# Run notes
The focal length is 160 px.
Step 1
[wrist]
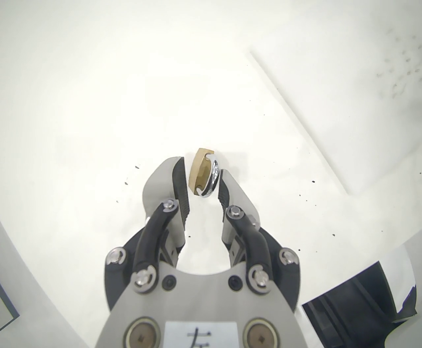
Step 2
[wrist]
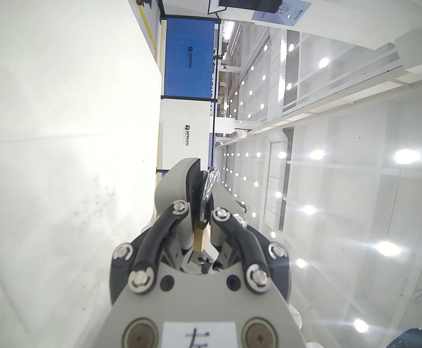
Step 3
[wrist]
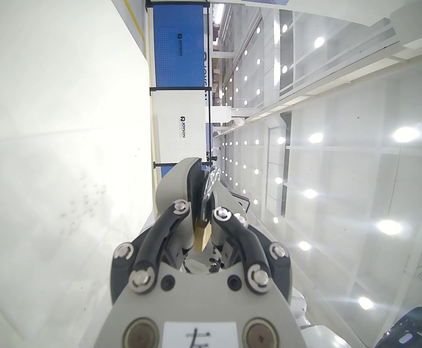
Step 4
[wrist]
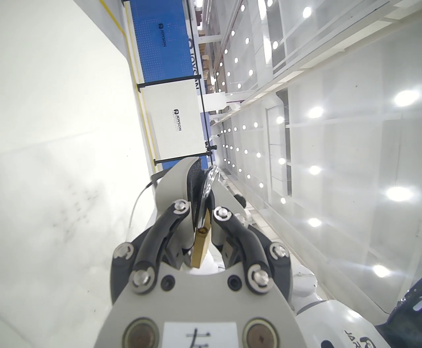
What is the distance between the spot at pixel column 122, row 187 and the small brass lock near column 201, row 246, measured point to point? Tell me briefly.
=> Best guess: 35.2 centimeters.
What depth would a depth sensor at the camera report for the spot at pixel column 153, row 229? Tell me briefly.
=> Approximately 8.1 centimeters.
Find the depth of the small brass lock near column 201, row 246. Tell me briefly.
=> Approximately 12.5 centimeters.
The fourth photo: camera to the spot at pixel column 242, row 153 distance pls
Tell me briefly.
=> It's roughly 781.1 centimeters from the lens.
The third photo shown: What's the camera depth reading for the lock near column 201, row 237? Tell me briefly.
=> It's 11.7 centimeters away.
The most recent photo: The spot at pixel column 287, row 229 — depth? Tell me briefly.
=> Approximately 587.1 centimeters.
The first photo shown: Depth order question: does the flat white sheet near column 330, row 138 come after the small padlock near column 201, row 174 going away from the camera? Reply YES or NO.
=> YES
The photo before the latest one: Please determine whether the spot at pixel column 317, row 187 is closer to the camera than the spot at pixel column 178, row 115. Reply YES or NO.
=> NO
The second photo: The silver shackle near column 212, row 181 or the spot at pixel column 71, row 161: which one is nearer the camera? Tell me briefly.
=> I'd say the silver shackle near column 212, row 181.
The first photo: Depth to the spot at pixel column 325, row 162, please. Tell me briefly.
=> Somewhere near 17.0 centimeters.
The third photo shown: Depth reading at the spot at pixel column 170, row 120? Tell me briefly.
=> About 284.1 centimeters.
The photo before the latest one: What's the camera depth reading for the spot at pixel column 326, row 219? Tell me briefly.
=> Estimated at 417.1 centimeters.
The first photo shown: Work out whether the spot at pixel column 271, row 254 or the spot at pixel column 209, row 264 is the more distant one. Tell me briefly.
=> The spot at pixel column 209, row 264 sits farther back.
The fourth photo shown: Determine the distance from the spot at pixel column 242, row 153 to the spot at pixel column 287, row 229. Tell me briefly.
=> They're about 388.0 centimeters apart.
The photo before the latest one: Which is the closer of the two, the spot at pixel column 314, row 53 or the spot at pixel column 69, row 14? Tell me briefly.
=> The spot at pixel column 69, row 14 is nearer.
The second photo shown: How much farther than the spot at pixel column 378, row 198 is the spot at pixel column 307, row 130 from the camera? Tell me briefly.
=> 166.5 centimeters, approximately.
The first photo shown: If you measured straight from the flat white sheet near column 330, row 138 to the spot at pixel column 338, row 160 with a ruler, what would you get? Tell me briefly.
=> I get 2.7 centimeters.
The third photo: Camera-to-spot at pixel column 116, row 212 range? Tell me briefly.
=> Roughly 34.7 centimeters from the viewpoint.
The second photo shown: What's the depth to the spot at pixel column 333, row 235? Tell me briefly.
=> Estimated at 387.3 centimeters.
